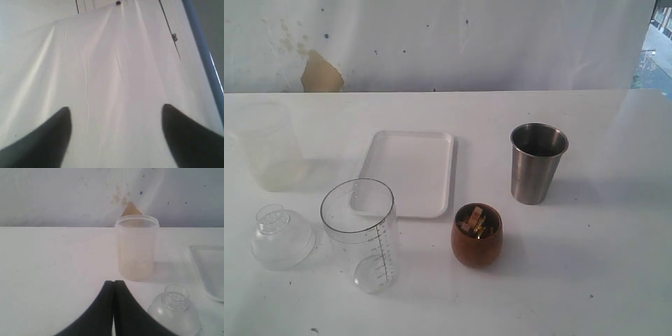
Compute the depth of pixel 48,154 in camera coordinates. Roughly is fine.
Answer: ~86 millimeters
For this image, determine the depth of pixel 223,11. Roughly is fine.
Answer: ~606 millimeters
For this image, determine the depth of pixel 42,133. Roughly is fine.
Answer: ~81 millimeters
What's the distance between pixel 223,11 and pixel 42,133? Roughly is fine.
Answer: ~720 millimeters
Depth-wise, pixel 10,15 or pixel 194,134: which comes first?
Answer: Pixel 194,134
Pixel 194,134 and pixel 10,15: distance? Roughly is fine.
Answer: ~910 millimeters
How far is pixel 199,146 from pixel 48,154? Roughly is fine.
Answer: ~69 millimeters
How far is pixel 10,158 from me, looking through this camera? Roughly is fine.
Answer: ~61 millimeters
